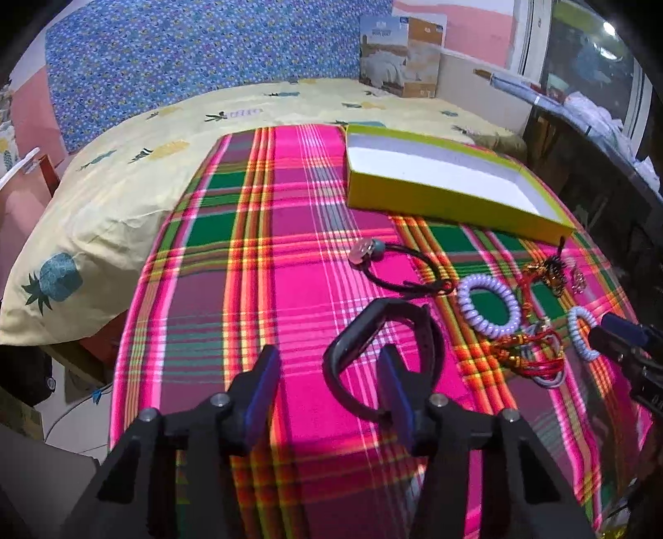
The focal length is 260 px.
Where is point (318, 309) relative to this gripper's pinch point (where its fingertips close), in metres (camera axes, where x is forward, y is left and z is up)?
(0.014, 0.005, 0.021)

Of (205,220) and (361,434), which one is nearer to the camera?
(361,434)

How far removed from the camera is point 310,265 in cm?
16.5

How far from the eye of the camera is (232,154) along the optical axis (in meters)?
0.27

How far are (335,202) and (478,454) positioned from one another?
211 mm

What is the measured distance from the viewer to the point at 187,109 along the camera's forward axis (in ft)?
2.47

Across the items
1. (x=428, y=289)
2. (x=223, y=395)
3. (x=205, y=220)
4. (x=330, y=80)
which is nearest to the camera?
(x=223, y=395)

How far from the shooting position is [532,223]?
0.19 metres

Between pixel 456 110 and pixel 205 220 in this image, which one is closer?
pixel 205 220

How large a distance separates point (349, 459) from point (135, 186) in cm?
53.0

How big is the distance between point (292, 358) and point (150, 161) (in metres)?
0.59

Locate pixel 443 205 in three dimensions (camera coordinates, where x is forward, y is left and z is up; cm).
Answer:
(19.5, -9.9, 6.8)

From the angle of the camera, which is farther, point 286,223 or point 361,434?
point 286,223

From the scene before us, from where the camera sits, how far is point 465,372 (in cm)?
12.3

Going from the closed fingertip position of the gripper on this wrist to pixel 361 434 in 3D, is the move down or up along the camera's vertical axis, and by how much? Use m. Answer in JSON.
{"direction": "down", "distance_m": 0.035}

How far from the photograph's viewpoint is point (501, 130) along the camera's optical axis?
33.30 inches

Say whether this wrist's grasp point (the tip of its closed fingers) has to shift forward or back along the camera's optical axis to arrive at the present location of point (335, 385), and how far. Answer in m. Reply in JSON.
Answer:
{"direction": "back", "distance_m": 0.022}

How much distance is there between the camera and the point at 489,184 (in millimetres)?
274

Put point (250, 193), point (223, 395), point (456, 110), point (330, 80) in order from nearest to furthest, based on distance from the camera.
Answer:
point (223, 395) → point (250, 193) → point (456, 110) → point (330, 80)

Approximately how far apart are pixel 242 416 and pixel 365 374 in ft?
0.23

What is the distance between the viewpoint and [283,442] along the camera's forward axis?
3.88 inches

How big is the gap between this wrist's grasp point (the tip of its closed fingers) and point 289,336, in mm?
22

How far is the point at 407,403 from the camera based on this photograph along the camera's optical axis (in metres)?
0.08

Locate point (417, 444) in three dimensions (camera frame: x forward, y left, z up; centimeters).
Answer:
(6.4, -2.8, -4.9)

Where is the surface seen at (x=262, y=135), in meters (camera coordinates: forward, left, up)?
(0.315, 0.096, 0.217)

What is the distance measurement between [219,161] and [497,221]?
0.31 meters

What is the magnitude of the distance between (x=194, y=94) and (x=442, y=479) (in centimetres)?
144.2
